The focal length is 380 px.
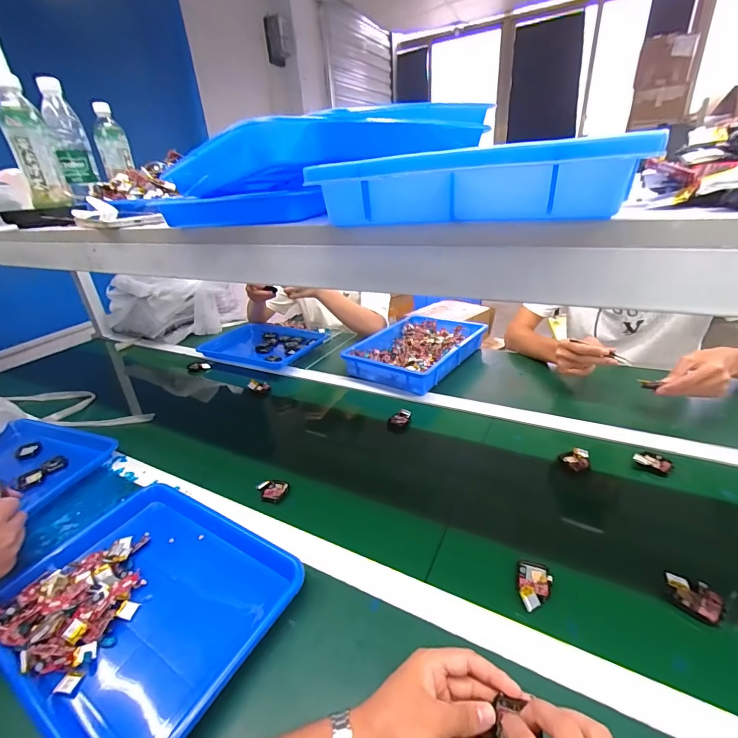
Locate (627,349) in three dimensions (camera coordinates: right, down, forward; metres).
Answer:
(0.637, -0.050, 0.966)

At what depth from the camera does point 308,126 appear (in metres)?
0.30

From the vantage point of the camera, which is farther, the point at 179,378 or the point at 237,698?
the point at 179,378

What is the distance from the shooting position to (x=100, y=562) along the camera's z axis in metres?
0.49

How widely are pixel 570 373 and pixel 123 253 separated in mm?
804

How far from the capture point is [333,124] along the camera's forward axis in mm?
321

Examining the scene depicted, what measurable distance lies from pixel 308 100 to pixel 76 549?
2724 mm

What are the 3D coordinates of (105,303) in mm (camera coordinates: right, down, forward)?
(-892, -223, 1276)

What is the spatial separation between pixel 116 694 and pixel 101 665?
0.124ft

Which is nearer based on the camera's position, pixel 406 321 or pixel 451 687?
pixel 451 687

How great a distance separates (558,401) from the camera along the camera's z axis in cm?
86.3

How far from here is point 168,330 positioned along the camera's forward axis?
1207 millimetres

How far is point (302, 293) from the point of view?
1.03m

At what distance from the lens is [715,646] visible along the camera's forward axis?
0.41 meters

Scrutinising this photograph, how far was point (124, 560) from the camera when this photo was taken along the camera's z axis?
1.649ft

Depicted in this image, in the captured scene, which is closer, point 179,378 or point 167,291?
point 167,291

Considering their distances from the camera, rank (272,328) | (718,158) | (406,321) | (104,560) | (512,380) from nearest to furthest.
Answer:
(718,158), (104,560), (512,380), (406,321), (272,328)

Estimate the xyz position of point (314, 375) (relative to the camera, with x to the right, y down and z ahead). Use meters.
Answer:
(-0.139, 0.015, 0.957)

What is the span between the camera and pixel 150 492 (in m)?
0.60

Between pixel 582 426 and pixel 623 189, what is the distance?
68.0 cm

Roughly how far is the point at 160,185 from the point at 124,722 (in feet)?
2.16

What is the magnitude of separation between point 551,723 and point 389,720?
119mm

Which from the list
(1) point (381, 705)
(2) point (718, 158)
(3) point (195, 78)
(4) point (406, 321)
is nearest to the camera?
(2) point (718, 158)
